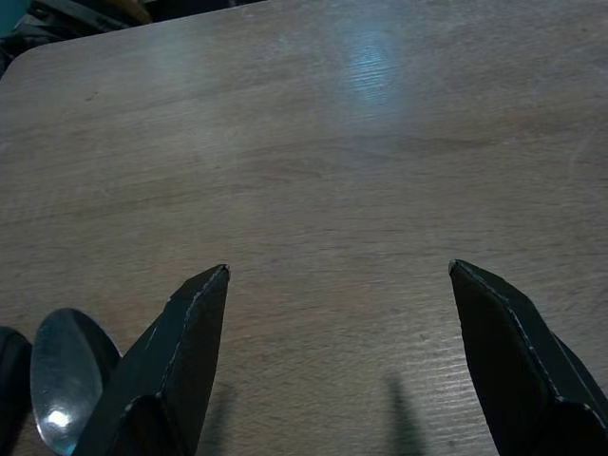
**Question:** When you look at this picture and think about how far things are from the camera, which would you say is nearer, the spot at pixel [497, 203] or the spot at pixel [433, 26]?
**Answer:** spot at pixel [497, 203]

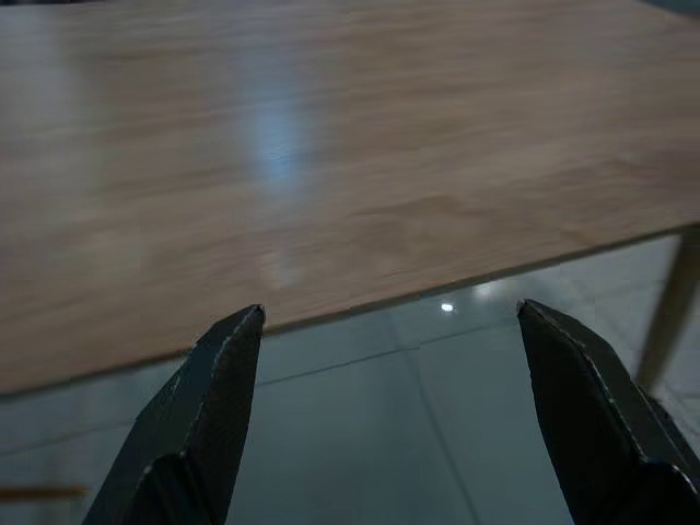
**Question:** When you look at this picture and think about how far things are from the camera, which would you say is nearer, the spot at pixel [345, 150] or the spot at pixel [138, 494]?
**Answer:** spot at pixel [138, 494]

